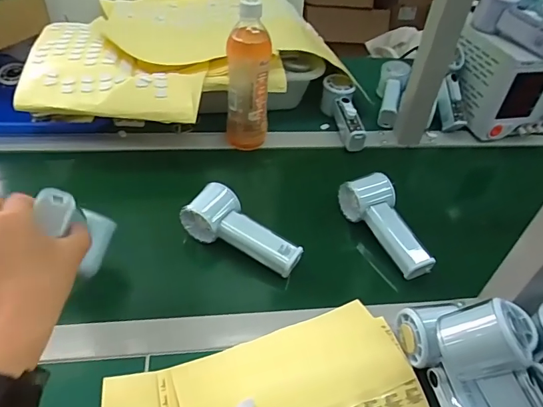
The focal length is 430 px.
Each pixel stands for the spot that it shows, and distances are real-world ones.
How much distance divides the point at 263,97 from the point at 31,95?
318 mm

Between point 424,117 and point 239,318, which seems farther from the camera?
point 424,117

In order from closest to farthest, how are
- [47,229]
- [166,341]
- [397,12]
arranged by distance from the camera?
1. [47,229]
2. [166,341]
3. [397,12]

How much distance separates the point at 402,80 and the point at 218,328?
1.757ft

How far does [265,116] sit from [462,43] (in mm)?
385

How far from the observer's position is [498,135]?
0.723 meters

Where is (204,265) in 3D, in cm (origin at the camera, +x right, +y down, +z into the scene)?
(-8.9, 8.2, 56.8)

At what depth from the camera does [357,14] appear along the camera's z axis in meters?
2.218

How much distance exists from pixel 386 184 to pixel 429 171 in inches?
9.12

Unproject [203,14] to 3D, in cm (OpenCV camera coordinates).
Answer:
(-12.5, -34.8, 78.7)

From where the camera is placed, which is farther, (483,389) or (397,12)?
(397,12)

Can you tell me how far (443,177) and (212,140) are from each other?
420 mm

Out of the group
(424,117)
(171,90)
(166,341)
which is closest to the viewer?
(166,341)

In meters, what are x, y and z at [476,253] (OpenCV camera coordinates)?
(0.331, 0.081, 0.690)

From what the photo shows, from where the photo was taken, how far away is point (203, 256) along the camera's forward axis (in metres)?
0.562

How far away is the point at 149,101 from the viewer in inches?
23.37

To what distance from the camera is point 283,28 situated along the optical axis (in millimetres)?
739

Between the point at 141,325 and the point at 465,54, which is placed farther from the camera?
the point at 465,54

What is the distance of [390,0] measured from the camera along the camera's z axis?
7.678 ft

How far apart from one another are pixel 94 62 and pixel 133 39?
6.22 inches

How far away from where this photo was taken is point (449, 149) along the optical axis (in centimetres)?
73.5

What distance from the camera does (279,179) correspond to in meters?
1.166

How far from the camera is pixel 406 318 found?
436 millimetres
